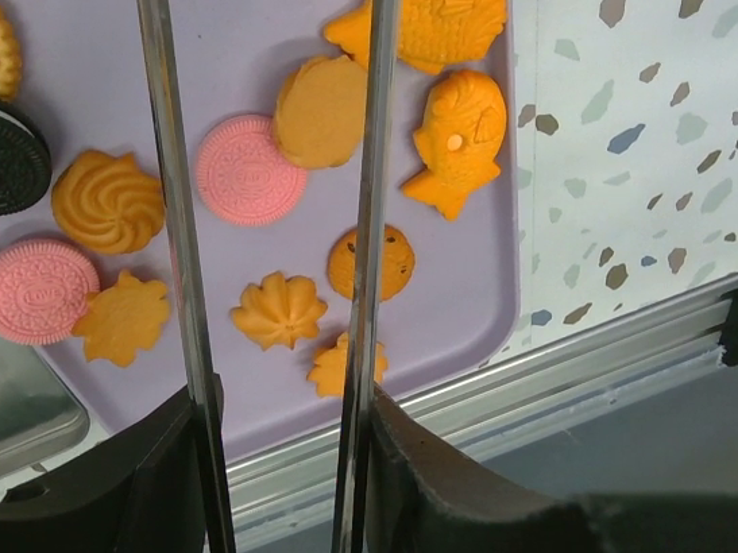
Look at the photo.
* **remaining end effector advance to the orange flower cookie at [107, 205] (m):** 0.07
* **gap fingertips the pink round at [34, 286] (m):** 0.12
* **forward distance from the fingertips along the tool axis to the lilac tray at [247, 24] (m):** 0.11
